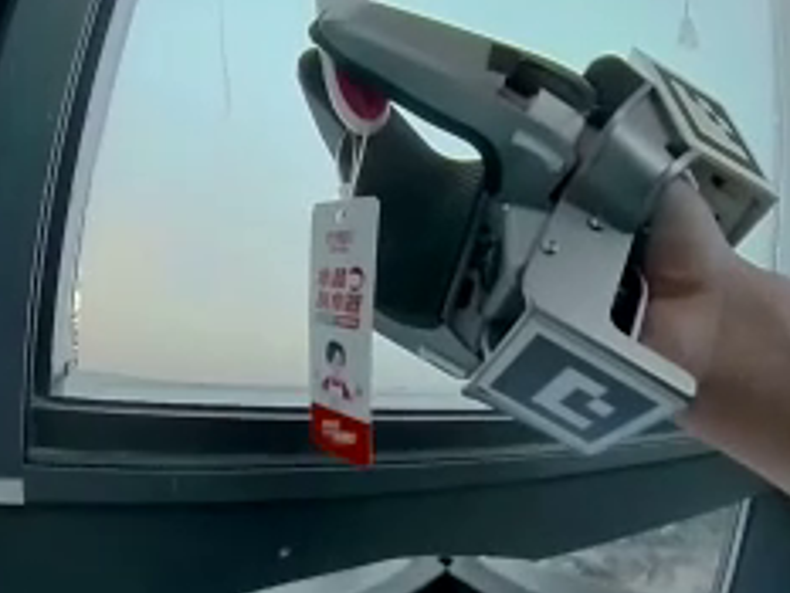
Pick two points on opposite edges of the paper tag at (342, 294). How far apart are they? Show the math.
Real size ≈ 9.7 cm
Edge pixels: (340, 458), (344, 197)
Size in pixels = √((344 - 340)² + (458 - 197)²) = 261 px
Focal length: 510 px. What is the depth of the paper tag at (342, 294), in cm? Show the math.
Depth = focal length × real size / size in pixels = 510 × 9.7 / 261 = 19.0 cm
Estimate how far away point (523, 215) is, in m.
0.155
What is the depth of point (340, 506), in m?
0.247
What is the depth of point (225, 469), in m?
0.213
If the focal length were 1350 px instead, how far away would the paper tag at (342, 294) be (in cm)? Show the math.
Depth = focal length × real size / size in pixels = 1350 × 9.7 / 261 = 50.2 cm
